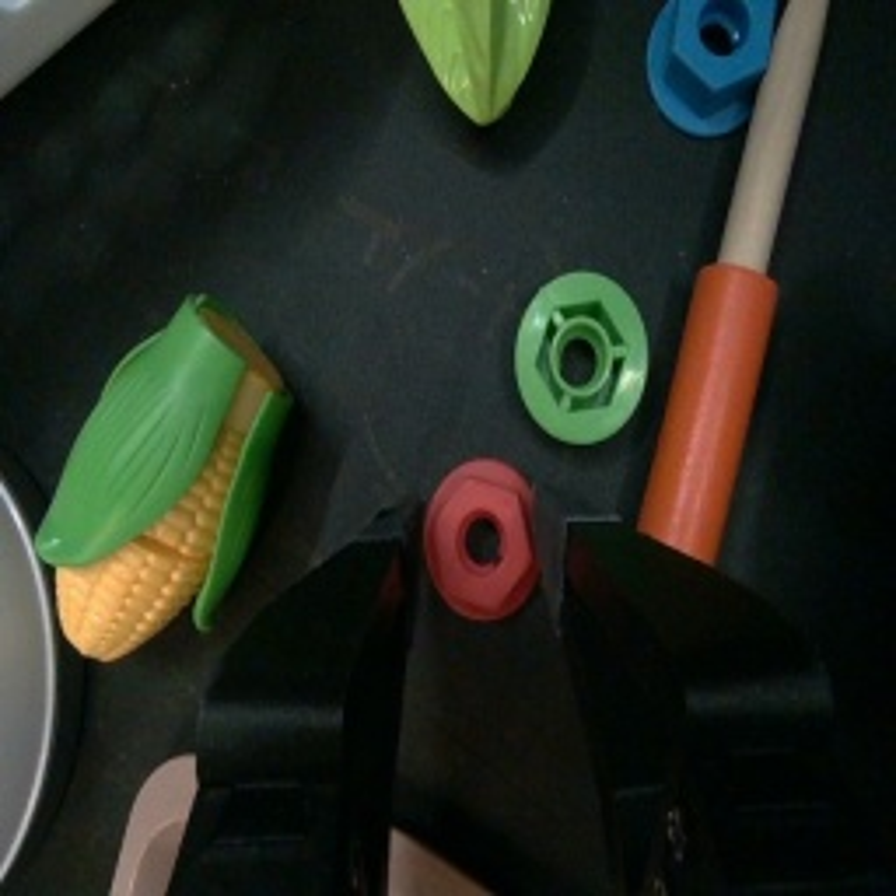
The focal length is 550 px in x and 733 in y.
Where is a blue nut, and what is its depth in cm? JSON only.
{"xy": [708, 61], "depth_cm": 13.9}
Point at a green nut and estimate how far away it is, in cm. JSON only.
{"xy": [579, 341], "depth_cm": 14.5}
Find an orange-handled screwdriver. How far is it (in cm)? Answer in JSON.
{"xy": [698, 456], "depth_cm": 13.2}
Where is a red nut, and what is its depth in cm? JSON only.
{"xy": [477, 533], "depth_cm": 14.9}
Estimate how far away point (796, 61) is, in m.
0.137
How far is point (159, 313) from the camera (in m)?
0.167
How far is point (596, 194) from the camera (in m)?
0.151
